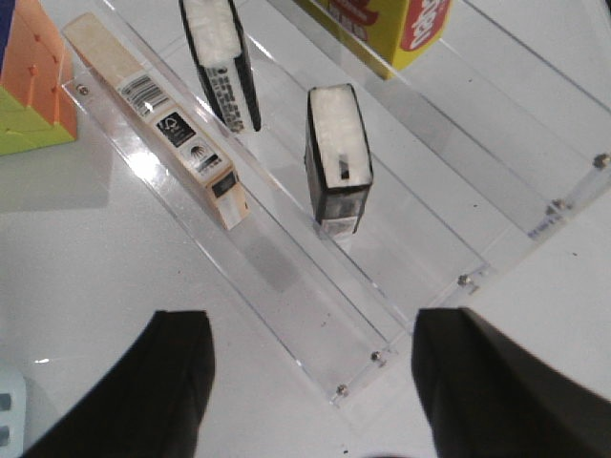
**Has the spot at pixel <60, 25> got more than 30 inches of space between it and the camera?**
No.

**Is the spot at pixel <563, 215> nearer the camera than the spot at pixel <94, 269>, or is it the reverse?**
It's the spot at pixel <563, 215>.

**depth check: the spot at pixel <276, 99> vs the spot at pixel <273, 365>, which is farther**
I think the spot at pixel <276, 99>.

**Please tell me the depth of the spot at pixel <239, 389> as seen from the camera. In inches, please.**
The spot at pixel <239, 389> sits about 12.7 inches away.

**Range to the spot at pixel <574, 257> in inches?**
About 13.9 inches.

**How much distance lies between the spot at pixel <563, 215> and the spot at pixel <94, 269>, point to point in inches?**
Somewhere around 12.0 inches.

